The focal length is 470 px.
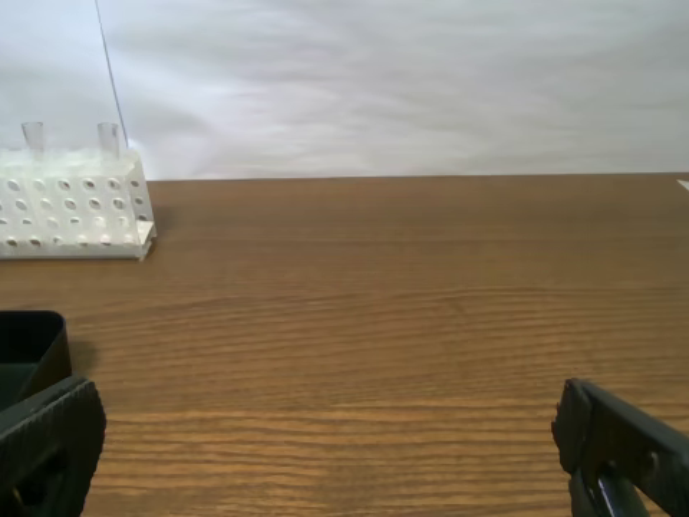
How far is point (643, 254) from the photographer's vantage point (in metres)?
0.483

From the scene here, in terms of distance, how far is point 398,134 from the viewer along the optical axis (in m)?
0.610

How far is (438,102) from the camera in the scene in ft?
1.939

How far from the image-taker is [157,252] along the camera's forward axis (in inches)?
18.29

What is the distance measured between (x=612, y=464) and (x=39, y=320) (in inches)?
13.59

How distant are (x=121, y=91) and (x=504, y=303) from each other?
489 millimetres

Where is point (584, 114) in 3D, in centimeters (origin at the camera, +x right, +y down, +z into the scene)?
(30.8, -18.5, 61.3)

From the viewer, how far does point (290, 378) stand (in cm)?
32.9

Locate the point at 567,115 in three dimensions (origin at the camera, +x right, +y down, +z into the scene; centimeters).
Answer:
(28.6, -18.3, 61.3)

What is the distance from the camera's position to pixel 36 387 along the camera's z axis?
27.1 cm

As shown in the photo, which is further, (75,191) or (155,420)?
(75,191)

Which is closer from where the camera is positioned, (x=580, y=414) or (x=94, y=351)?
(x=580, y=414)

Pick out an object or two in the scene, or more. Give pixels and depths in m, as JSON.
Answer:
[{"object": "white wall", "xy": [447, 72], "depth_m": 0.573}]

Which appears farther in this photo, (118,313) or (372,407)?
(118,313)

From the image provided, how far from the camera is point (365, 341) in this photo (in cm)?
36.4

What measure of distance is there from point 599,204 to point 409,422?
1.378 feet

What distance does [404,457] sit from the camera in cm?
27.9

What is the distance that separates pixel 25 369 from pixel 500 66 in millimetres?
574
